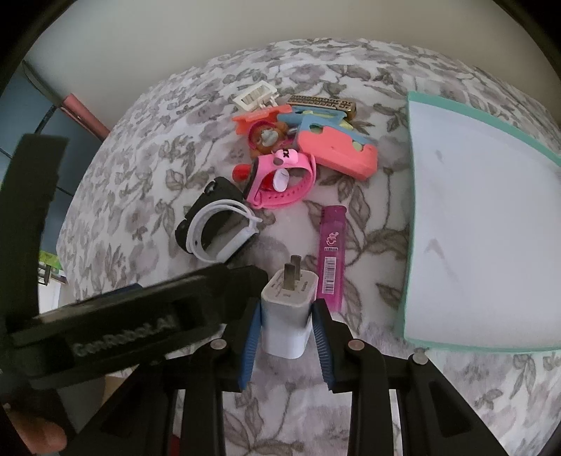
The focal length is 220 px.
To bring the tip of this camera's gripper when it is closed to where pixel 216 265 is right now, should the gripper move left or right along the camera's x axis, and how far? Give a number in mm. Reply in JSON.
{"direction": "left", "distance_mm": 42}

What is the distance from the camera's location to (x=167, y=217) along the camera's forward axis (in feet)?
0.76

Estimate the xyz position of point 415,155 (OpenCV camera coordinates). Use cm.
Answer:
(12.3, -8.6, 16.2)

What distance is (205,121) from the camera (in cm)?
27.2

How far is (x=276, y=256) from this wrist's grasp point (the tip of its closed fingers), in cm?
5.6

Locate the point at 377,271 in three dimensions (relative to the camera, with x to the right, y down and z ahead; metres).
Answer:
(0.069, 0.018, 0.149)

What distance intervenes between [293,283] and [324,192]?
0.10 meters

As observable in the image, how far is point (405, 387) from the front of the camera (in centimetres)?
5.9

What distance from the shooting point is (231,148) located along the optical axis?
0.764 ft

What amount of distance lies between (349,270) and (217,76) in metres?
0.46

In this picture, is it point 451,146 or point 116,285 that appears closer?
point 451,146

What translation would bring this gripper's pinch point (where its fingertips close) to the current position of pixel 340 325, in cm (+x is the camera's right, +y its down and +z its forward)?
(2.4, -0.1, -3.7)

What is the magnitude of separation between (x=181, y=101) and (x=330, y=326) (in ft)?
1.61

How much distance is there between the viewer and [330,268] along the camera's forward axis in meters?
0.15

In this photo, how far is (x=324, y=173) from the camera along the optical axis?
0.610 feet

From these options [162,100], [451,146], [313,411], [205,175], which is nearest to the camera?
[313,411]

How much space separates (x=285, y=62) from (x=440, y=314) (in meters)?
0.42

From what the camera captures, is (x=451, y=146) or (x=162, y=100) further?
(x=162, y=100)

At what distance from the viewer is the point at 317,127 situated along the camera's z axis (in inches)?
6.05

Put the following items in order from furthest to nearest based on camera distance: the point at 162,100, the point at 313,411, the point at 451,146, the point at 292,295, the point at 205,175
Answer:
the point at 162,100, the point at 205,175, the point at 451,146, the point at 313,411, the point at 292,295

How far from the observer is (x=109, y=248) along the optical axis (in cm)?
26.2

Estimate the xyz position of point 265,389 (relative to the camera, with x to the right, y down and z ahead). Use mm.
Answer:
(-15, 112, 144)

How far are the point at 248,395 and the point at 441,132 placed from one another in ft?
1.03

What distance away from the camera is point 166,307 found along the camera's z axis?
0.07 metres

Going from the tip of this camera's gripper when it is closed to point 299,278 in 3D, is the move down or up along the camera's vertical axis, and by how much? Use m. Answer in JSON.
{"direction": "up", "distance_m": 0.019}

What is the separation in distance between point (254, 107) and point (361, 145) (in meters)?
0.15

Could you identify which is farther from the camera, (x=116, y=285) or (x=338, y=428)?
(x=116, y=285)
